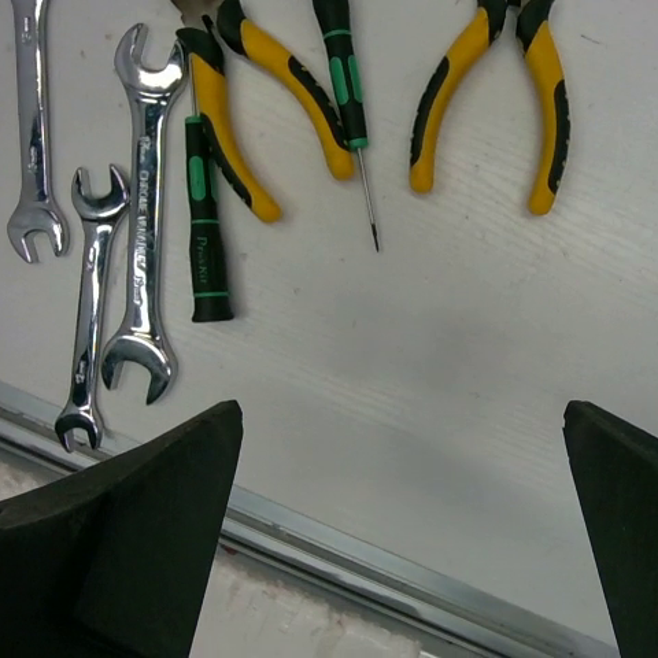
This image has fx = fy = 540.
(1) how far left or right do the fingers have to go to be in line with the black-and-green screwdriver located at [337, 61]
Tell me briefly.
Solution: 28 mm left to line up with the black-and-green screwdriver located at [337, 61].
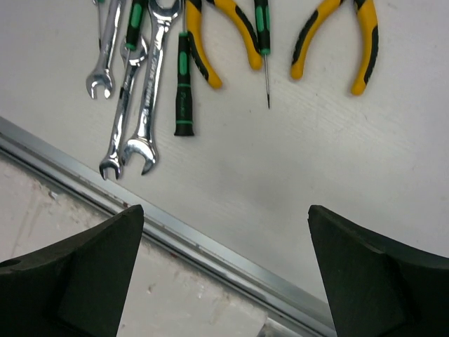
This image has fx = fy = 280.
(2) how far left or right do the fingers have to go to be in line with the black-and-green screwdriver located at [135, 21]
Tell me briefly.
Solution: 85 mm left to line up with the black-and-green screwdriver located at [135, 21].
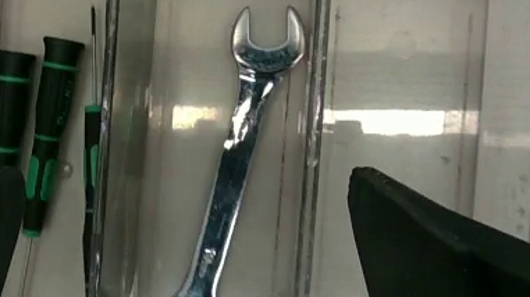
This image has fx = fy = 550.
(3) how far left or right do the fingers have to go to be in line with the black-and-green screwdriver located at [60, 52]
Tell me briefly.
Solution: 61 mm left to line up with the black-and-green screwdriver located at [60, 52].
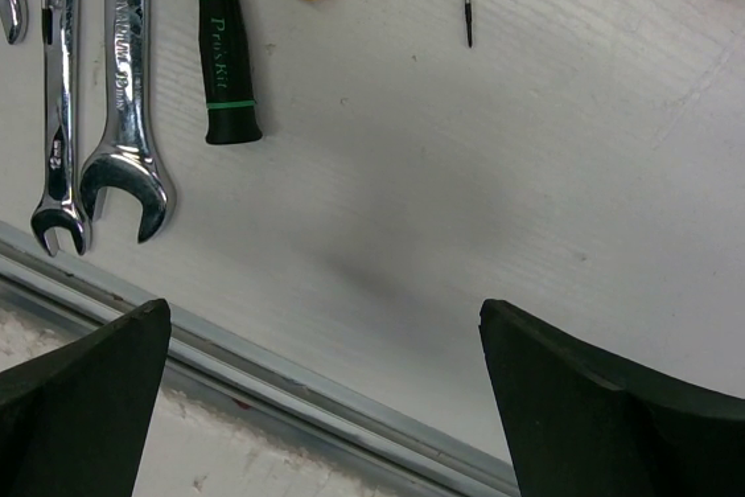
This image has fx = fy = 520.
(4) how far left or right do the fingers have to go to be in line with the green-handled screwdriver located at [223, 45]
Tell me briefly.
Solution: 32 mm left to line up with the green-handled screwdriver located at [223, 45].
